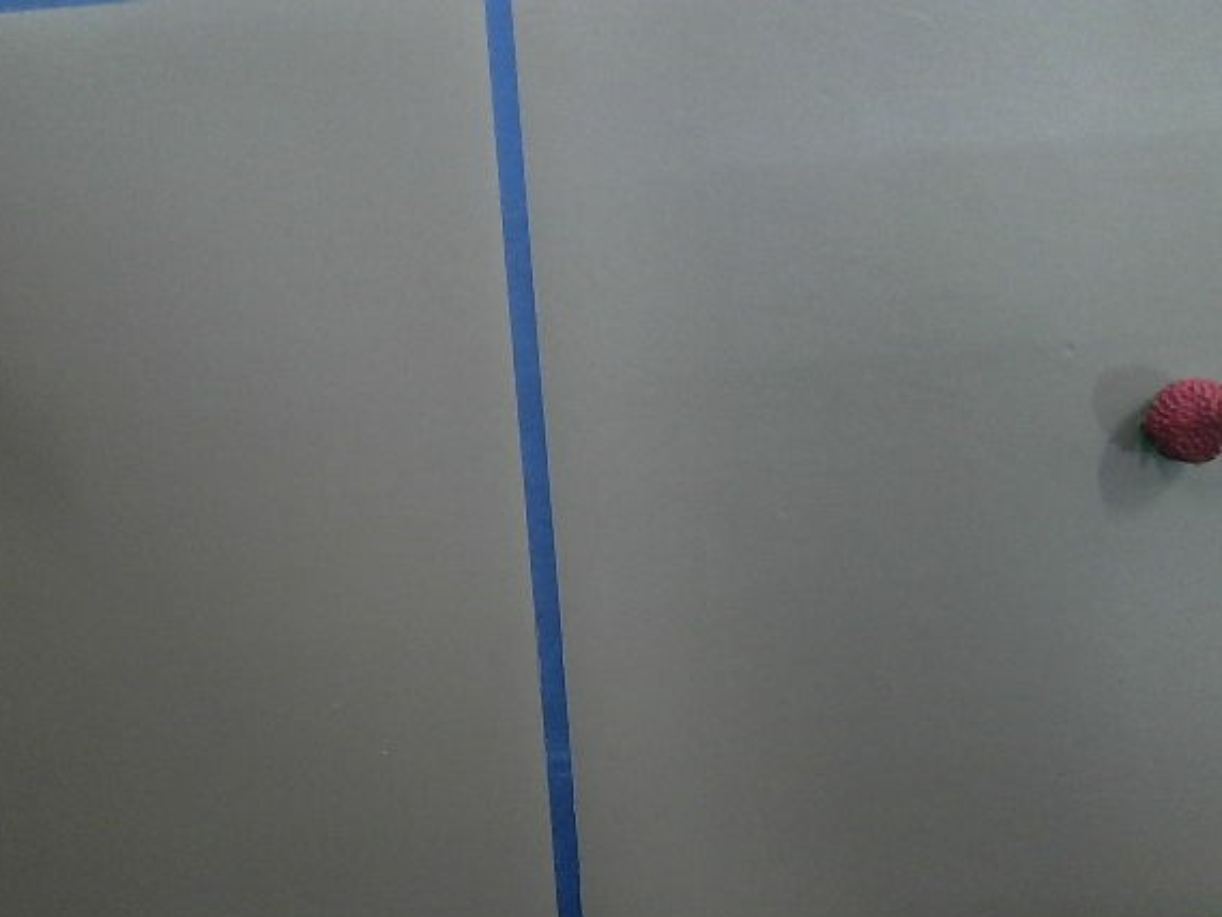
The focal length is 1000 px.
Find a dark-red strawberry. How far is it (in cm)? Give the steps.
Location: (1184, 419)
Edges: (1181, 381), (1181, 460)
Size in the image = 460 - 381 = 79 px
Real size: about 2.9 cm
Depth = focal length * real size / size in the image = 1000 * 2.9 / 79 = 36.7 cm
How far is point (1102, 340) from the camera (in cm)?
37.4
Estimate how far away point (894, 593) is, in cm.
37.9
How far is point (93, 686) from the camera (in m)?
0.377
